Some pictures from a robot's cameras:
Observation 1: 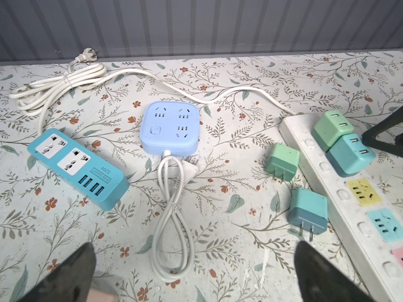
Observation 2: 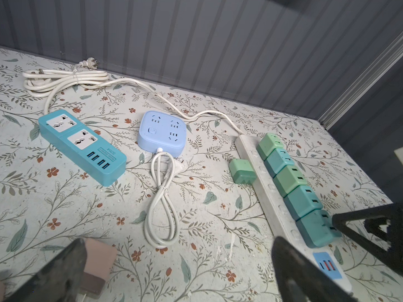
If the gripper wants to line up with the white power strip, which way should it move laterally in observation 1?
Right.
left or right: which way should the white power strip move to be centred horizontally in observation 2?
Left.
